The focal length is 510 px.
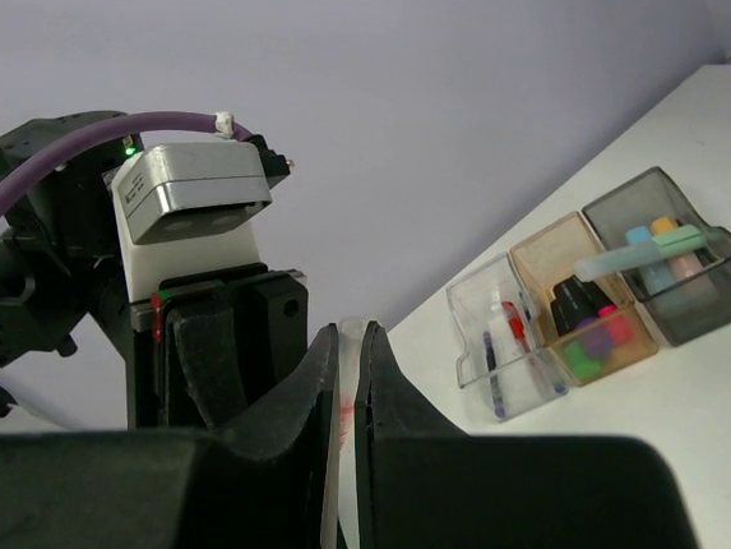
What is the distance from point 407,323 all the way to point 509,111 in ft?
1.022

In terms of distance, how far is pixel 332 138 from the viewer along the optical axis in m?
0.623

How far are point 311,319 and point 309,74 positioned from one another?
0.320 m

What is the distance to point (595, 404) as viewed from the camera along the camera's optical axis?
0.416 m

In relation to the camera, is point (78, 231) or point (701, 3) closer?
point (78, 231)

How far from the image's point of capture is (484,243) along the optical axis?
2.349 feet

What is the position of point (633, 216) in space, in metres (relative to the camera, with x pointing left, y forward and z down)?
(-0.269, 0.499, -0.058)

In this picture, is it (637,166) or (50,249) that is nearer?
(50,249)

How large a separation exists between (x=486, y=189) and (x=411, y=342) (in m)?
0.233

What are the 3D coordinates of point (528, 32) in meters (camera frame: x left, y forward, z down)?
(-0.204, 0.623, -0.302)

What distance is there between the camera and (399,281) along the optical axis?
71.2 centimetres

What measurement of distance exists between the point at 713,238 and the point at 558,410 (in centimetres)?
19.1

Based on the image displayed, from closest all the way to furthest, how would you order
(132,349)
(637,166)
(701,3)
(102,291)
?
1. (132,349)
2. (102,291)
3. (637,166)
4. (701,3)

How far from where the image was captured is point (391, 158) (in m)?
0.647

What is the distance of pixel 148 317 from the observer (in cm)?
19.6

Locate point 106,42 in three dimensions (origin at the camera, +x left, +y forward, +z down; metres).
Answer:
(0.273, 0.531, -0.245)

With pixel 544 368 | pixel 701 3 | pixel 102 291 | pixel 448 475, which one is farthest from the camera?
pixel 701 3

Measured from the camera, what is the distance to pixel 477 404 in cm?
50.4

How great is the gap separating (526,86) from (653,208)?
0.816 ft

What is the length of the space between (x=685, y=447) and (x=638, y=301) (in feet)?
0.350

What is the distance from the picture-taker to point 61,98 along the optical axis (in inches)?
21.34

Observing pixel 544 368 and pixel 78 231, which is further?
pixel 544 368

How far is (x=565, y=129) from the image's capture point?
67.8cm
